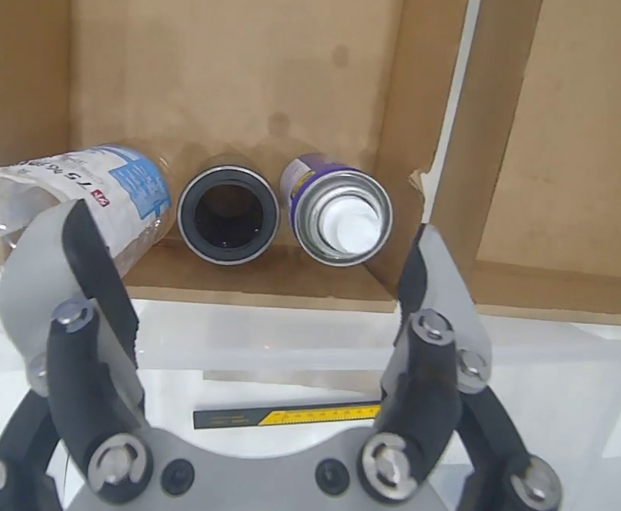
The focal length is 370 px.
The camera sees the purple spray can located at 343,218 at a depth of 15.1 cm.
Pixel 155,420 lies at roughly 29.0 cm from the camera.
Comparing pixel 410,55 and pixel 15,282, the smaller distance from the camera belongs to pixel 15,282.
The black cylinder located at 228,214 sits 19.1 cm from the camera.
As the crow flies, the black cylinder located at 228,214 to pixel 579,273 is 28.9 cm.
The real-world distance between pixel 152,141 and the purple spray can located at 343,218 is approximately 14.4 cm.
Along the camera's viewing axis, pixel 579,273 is 32.0 cm out.
